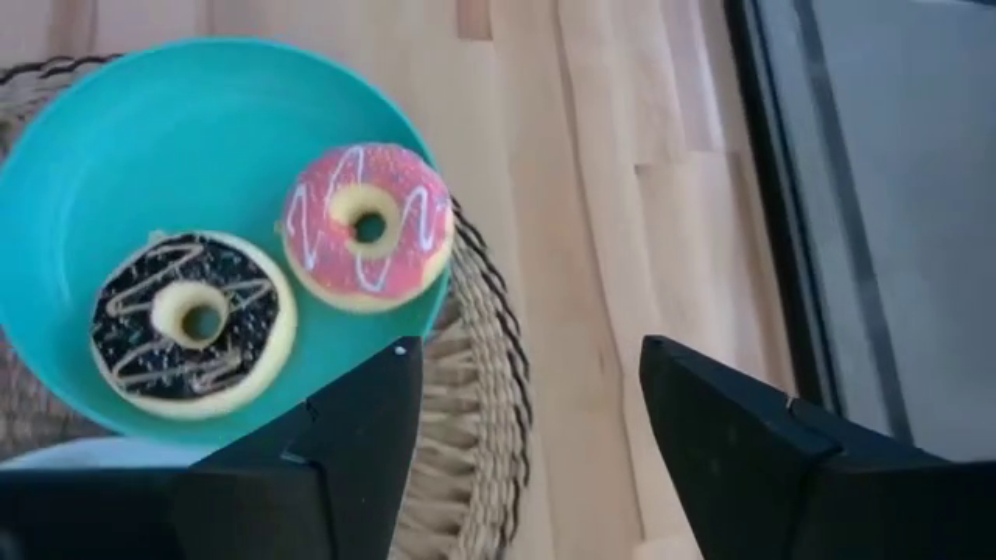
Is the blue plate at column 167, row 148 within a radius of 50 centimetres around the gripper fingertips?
yes
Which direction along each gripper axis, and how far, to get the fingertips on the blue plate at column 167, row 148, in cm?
left by 17.9 centimetres, then up by 2.6 centimetres, then forward by 16.8 centimetres
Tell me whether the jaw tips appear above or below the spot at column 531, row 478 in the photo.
above
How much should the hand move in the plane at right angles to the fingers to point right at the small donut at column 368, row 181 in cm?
left by 7.0 centimetres, then up by 1.4 centimetres
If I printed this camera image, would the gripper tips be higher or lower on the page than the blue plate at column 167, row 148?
lower
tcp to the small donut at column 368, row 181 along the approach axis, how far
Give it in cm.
14.2 centimetres
